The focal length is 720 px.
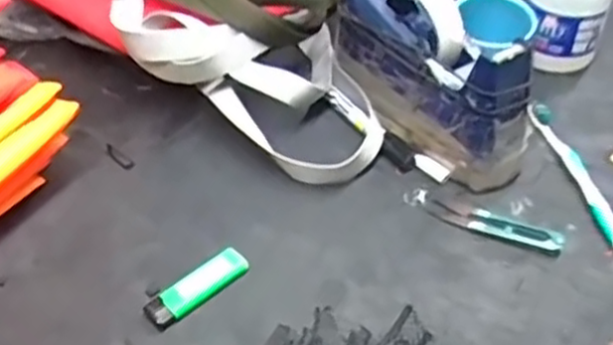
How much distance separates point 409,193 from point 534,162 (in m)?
0.116

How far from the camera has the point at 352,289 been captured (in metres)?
0.530

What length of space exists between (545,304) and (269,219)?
216 mm

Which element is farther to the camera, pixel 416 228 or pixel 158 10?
pixel 158 10

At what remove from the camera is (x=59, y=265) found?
555 millimetres

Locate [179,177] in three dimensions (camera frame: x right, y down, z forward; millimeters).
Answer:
(-108, 4, 611)

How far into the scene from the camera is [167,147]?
2.079 feet

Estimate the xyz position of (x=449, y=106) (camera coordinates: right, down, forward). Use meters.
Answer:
(0.114, -0.052, 0.584)

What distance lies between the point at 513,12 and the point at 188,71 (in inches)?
11.36

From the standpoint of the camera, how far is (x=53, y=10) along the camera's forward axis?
692mm

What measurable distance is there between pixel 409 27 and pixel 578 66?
0.692 ft

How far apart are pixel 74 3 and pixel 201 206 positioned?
0.843 ft

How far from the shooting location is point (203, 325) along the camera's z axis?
1.662ft

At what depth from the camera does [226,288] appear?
0.530 metres

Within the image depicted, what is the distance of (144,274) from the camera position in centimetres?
54.4

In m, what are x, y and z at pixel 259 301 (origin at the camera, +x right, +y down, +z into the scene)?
(-0.034, 0.094, 0.525)

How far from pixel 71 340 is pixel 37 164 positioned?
0.515 ft

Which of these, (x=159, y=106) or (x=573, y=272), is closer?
(x=573, y=272)

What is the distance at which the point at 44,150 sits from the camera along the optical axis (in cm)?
57.6

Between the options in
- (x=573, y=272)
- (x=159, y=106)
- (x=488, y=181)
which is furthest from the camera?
(x=159, y=106)

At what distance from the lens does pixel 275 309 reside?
0.519 metres

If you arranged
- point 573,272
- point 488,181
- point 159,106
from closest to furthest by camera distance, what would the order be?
point 573,272, point 488,181, point 159,106

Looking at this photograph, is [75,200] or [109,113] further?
[109,113]
